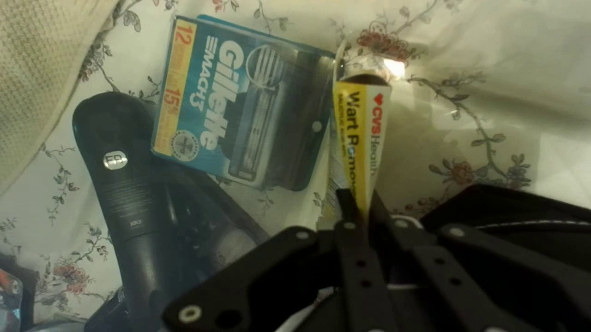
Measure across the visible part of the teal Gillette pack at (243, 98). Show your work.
True size ≈ 9.3 cm
Edge pixels: (224, 177), (260, 33)
Size in the image = √((260 - 224)² + (177 - 33)²) = 148 px
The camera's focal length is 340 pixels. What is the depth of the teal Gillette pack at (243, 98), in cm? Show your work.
Depth = focal length · true size / size in the image = 340 · 9.3 / 148 = 21.4 cm
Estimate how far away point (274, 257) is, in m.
0.106
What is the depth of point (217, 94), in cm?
21.2
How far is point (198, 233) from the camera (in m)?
0.264
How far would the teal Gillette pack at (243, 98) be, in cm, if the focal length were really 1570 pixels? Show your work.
Depth = focal length · true size / size in the image = 1570 · 9.3 / 148 = 98.7 cm
